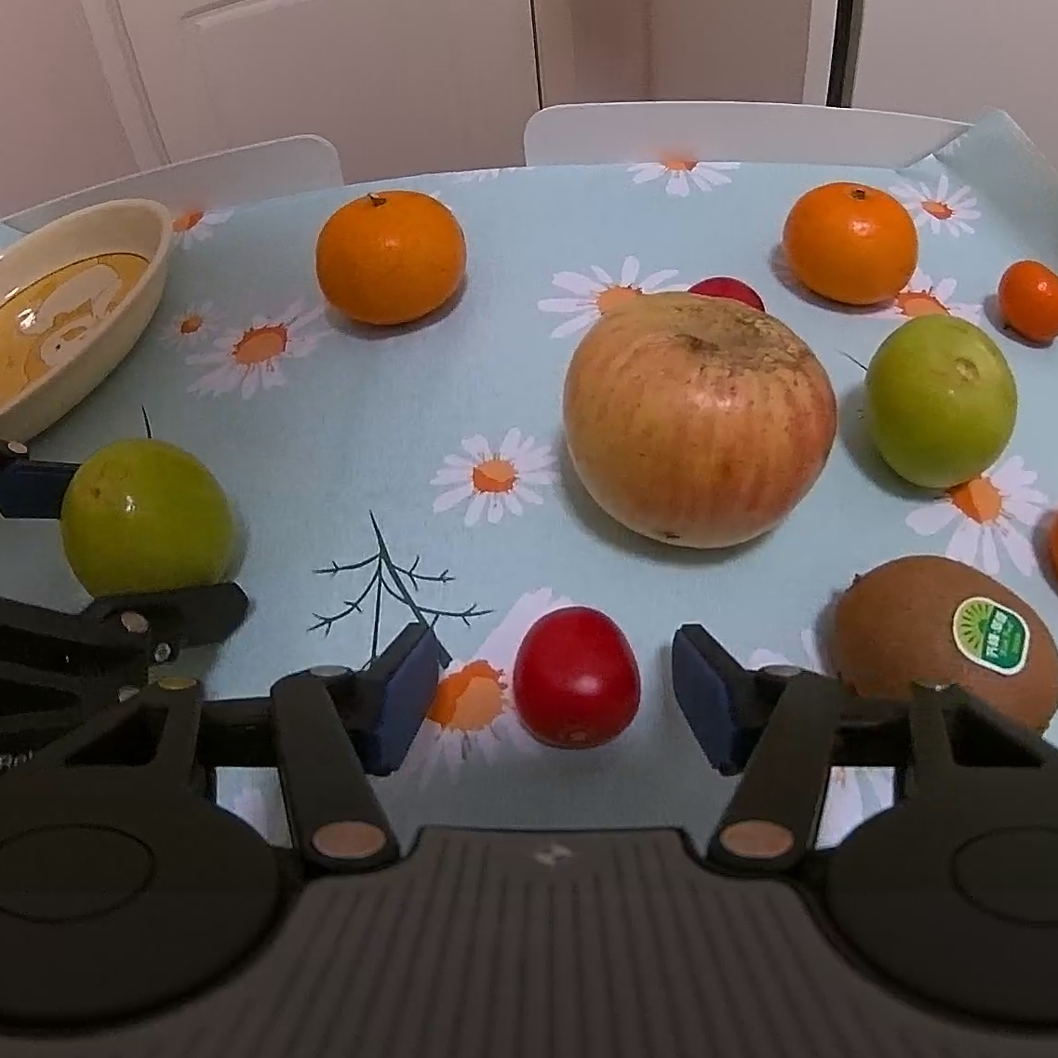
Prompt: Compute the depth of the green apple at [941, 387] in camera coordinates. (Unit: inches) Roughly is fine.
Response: About 7 in.

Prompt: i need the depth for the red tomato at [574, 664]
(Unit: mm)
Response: About 151 mm.

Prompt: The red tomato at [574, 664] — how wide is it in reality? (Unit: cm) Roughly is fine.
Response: About 3 cm.

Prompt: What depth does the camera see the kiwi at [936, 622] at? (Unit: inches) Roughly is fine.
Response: About 5 in.

